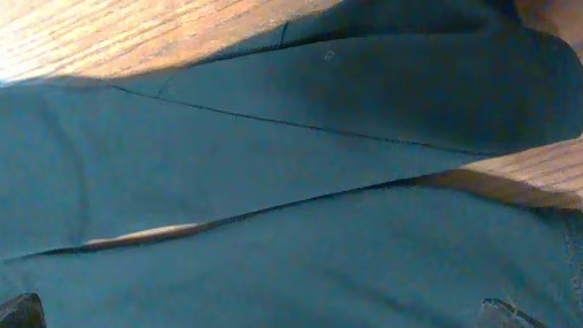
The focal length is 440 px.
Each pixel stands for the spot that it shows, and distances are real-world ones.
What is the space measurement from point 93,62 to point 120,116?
0.043 metres

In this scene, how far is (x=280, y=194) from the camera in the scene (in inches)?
8.63

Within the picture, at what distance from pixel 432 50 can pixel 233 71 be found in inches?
3.65

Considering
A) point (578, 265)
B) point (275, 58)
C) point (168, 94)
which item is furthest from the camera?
point (168, 94)

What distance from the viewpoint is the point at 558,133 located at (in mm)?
177

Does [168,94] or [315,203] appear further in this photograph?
[168,94]

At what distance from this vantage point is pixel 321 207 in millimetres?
213

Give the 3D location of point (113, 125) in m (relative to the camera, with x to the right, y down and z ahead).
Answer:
(-0.104, -0.022, 0.248)

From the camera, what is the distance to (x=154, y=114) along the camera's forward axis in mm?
240

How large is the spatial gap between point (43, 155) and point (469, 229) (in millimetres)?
245

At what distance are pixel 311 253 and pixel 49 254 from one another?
0.169m

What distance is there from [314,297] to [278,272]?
2.2cm

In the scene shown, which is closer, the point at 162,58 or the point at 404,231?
the point at 404,231

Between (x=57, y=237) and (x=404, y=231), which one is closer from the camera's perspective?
(x=404, y=231)

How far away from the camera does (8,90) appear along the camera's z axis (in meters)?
0.277

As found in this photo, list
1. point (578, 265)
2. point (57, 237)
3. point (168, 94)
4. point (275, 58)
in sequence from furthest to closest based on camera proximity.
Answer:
1. point (57, 237)
2. point (168, 94)
3. point (275, 58)
4. point (578, 265)

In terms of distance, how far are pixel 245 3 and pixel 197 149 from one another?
0.270ft

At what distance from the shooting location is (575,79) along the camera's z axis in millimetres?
171

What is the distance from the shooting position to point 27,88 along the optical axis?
0.894 ft

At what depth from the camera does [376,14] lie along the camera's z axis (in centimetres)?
20.4

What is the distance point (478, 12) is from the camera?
0.183 metres

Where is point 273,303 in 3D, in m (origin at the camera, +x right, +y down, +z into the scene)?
(-0.009, 0.069, 0.215)

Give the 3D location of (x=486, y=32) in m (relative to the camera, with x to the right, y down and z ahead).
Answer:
(0.076, -0.051, 0.178)
